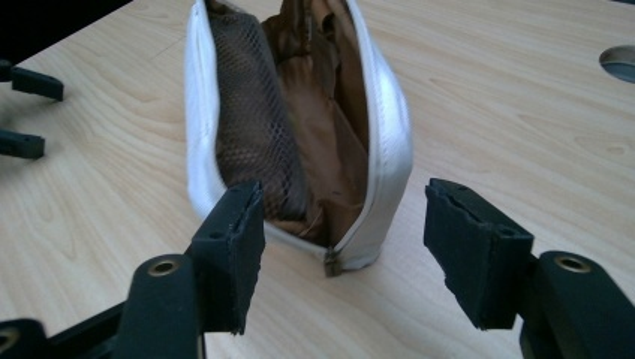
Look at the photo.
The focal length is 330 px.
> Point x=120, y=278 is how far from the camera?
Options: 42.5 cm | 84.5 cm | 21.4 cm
21.4 cm
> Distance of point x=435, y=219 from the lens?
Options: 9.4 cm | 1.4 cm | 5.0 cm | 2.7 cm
9.4 cm
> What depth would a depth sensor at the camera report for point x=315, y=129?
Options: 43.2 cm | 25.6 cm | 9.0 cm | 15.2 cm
25.6 cm
